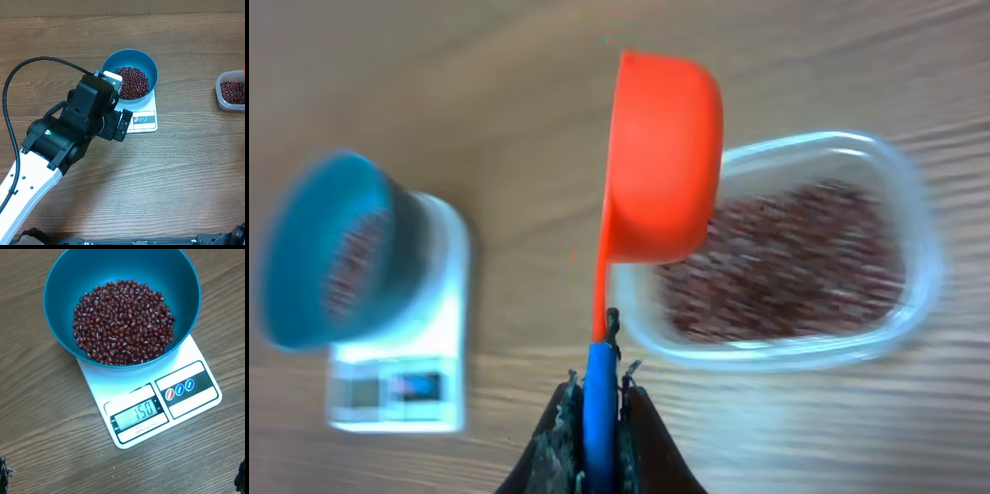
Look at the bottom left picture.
Could you estimate how far the blue bowl at (x=121, y=305) is from the fingertips of the gripper? (Unit: centimeters)
Answer: 25.4 centimetres
Work out how far left or right the white scale at (x=162, y=399) is from the claw. (Unit: centimeters)
Answer: 4.8 centimetres to the right
how far in front of the tool tip is the white scale at (x=162, y=399), along the approach
(Unit: centimeters)
Answer: 20.3 centimetres
